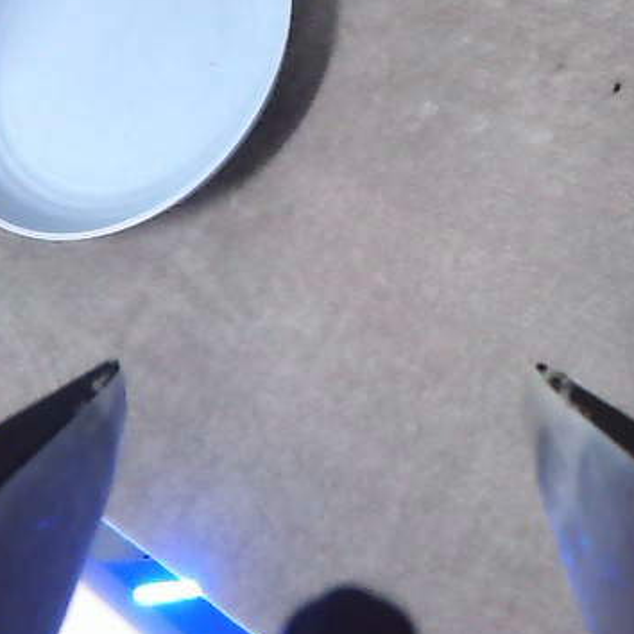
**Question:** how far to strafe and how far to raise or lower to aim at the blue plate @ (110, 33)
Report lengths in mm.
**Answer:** Move 113 mm left and 17 mm up.

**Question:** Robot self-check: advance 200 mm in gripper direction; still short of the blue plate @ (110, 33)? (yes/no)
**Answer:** yes

